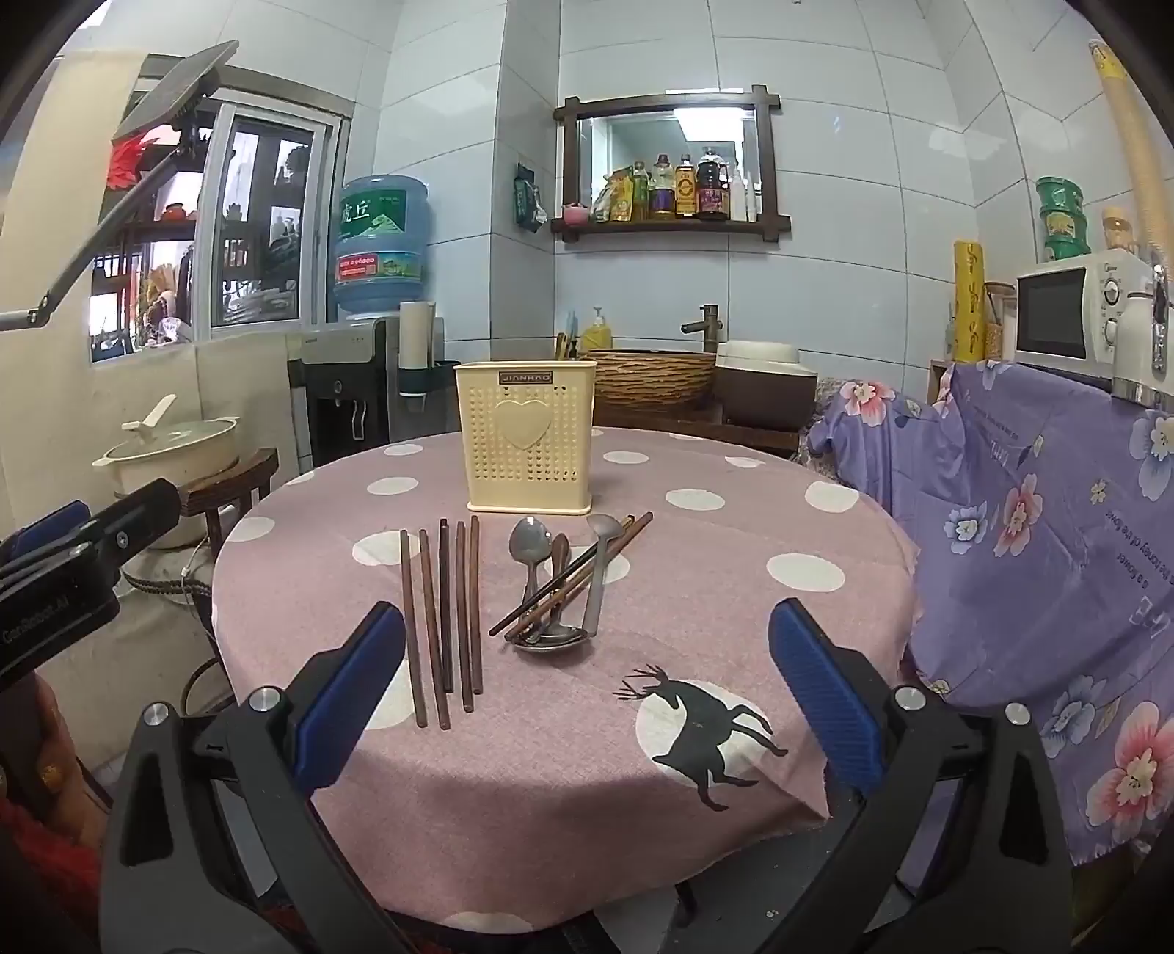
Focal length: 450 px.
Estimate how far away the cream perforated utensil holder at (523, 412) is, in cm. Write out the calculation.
Physical size ≈ 13.2 cm
Opposite edges: (462, 438), (591, 438)
Size in the image = 591 − 462 = 129 px
Depth = focal length × physical size ÷ size in the image = 450 × 13.2 ÷ 129 = 46.0 cm
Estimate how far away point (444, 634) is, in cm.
27.0
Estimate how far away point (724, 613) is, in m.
0.297
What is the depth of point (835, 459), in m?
0.851
